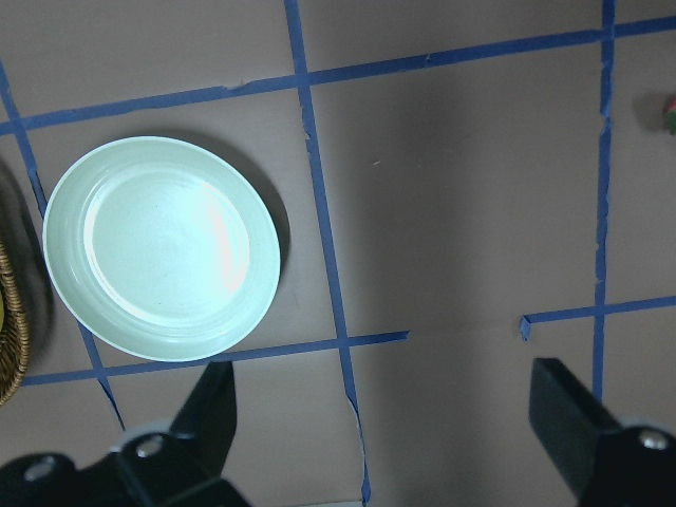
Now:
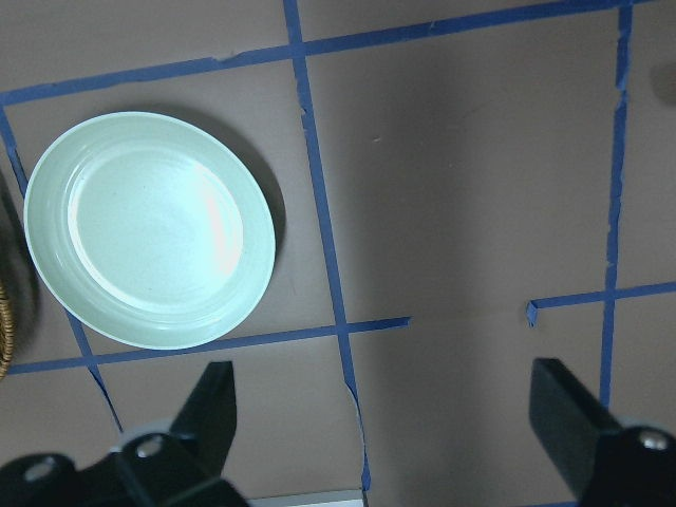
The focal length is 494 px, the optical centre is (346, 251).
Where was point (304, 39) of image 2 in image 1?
[309, 70]
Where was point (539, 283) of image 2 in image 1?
[531, 299]
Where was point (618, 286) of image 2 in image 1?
[607, 302]
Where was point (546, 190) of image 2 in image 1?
[537, 210]
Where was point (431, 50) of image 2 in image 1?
[427, 80]
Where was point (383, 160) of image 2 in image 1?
[383, 181]
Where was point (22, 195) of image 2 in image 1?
[41, 215]
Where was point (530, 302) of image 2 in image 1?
[524, 317]
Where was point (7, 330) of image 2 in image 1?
[23, 342]
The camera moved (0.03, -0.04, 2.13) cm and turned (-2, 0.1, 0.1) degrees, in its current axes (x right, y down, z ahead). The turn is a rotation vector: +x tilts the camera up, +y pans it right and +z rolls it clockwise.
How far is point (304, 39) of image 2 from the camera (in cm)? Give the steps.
Match in image 1: (309, 70)
Lens distortion: small
Corrected for the turn = (309, 70) rotated by (2, -0.1, -0.1) degrees = (307, 50)
Parallax in y = 50 − 39 = 11 px
Pixels from centre = 50 − 251 = -201 px
Depth = (focal length × move down − pixels from centre × move ahead) ÷ parallax = (494 × (-0.04) − (-201) × 2.13) ÷ 11 = (-19.76 − (-428.13)) ÷ 11 = 408.37 ÷ 11 = 37.1 cm
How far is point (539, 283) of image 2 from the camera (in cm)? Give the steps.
Match in image 1: (531, 299)
Lens distortion: small
Corrected for the turn = (531, 299) rotated by (2, -0.1, -0.1) degrees = (530, 281)
Parallax in x = 530 − 539 = -9 px, too small to triangulate
Depth ≈ 43.1 cm
